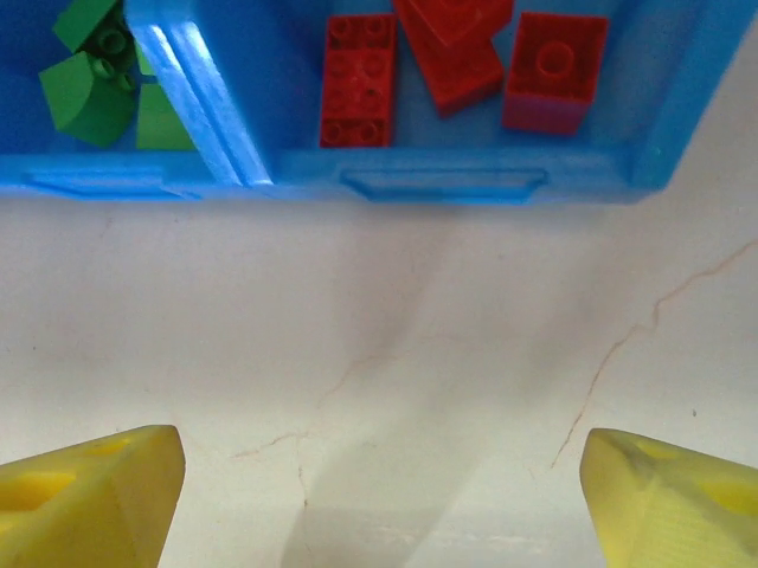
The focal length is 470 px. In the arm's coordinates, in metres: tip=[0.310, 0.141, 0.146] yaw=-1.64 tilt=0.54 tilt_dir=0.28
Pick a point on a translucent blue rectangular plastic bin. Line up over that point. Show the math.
Translucent blue rectangular plastic bin: pixel (438, 180)
Spot straight below the gripper: (437, 365)
Error right in the image ≈ 0.005 m
Error up in the image ≈ 0.076 m
Image right, in the arm's axes = (cos(yaw), sin(yaw)) = (cos(-1.64), sin(-1.64)) = (-0.069, -0.998)
Image up, in the arm's axes = (-sin(yaw), cos(yaw)) = (0.998, -0.069)
Move = error right × image right + error up × image up = 0.005 × (-0.069, -0.998) + 0.076 × (0.998, -0.069) = (0.076, -0.010) m
Goal = tip + move = (0.310, 0.141) + (0.076, -0.010) = (0.386, 0.131) m
Length of the move = √(0.076² + (-0.010)²) = 0.077 m
Lined up already (within 0.02 m)? 0.077 ≥ 0.02, so no
